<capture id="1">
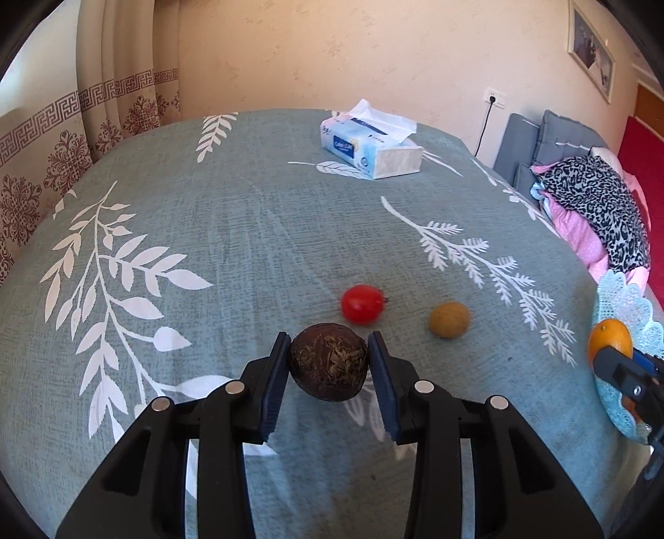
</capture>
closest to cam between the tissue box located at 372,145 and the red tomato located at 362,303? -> red tomato
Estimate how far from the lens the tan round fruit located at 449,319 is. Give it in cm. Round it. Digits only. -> 15
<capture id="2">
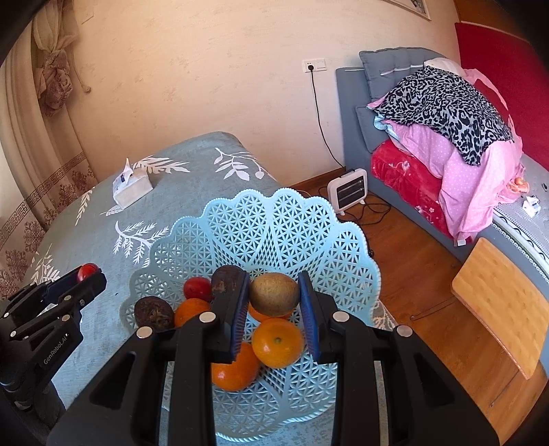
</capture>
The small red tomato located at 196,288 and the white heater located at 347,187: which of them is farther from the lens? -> white heater
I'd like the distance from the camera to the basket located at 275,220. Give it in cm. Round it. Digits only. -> 21
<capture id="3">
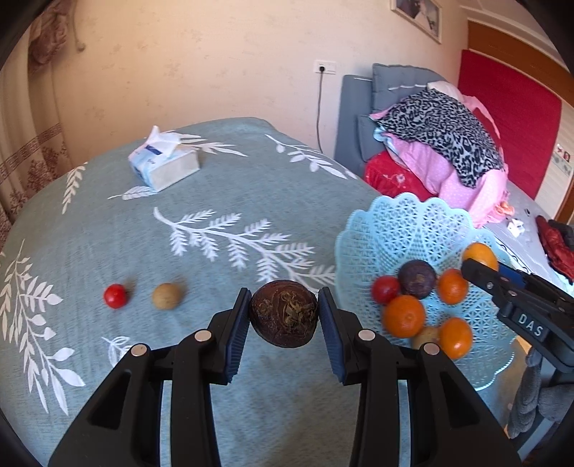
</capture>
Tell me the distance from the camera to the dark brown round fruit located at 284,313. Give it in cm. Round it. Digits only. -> 10
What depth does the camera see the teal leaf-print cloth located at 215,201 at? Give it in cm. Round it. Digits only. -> 30
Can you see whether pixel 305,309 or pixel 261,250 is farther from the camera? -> pixel 261,250
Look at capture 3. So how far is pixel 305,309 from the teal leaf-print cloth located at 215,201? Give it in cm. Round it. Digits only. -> 24
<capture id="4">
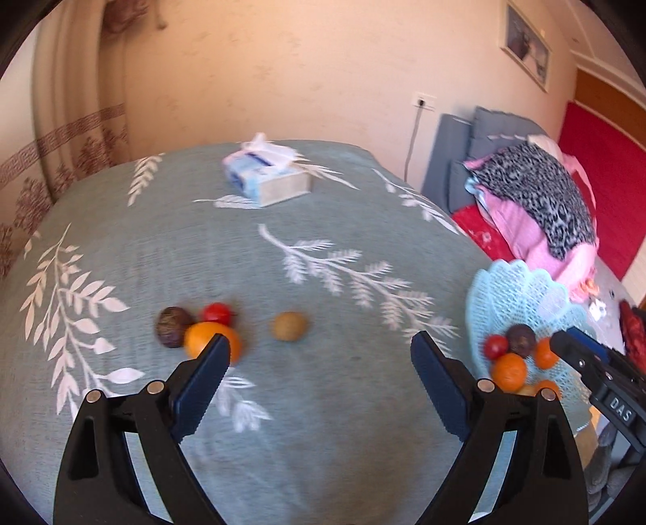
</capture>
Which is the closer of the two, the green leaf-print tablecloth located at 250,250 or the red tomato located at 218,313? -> red tomato
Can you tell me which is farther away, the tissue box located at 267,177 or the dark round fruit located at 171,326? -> tissue box
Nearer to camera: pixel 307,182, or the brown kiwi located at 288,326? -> brown kiwi located at 288,326
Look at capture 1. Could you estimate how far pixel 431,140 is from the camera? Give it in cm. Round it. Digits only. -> 44
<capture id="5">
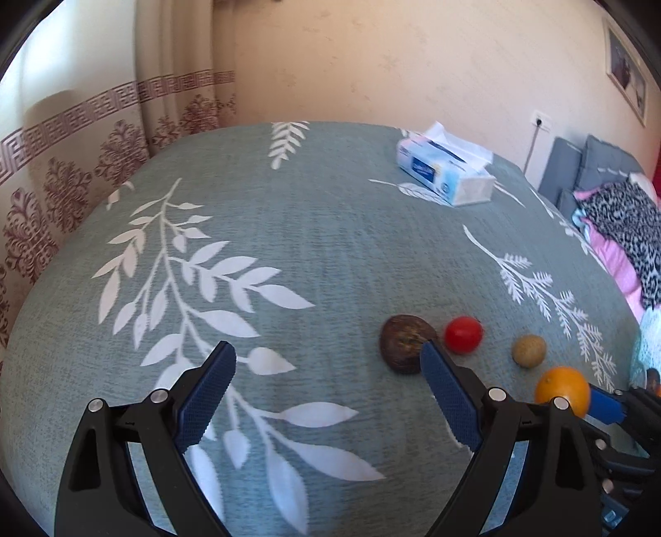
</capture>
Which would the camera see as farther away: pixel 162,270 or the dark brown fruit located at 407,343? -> pixel 162,270
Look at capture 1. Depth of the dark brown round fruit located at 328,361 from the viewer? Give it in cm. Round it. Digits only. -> 10
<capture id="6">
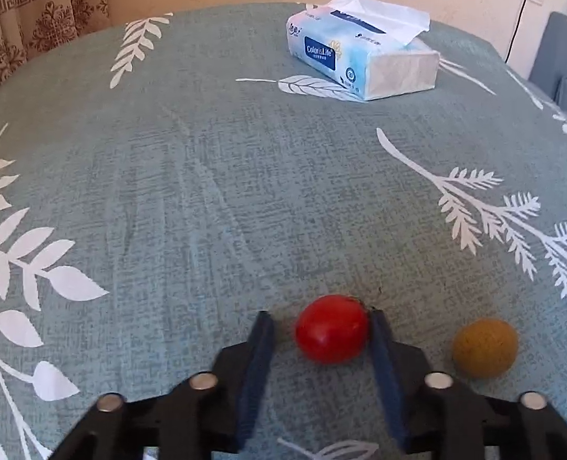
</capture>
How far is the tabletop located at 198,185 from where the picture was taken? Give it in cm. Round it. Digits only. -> 18
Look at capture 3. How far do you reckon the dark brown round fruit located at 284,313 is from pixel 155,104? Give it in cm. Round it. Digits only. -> 115
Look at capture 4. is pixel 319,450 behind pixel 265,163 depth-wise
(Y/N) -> N.
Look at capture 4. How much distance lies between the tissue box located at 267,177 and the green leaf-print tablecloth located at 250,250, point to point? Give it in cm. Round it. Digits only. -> 11
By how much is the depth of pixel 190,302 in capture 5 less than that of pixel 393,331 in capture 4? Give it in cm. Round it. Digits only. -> 6
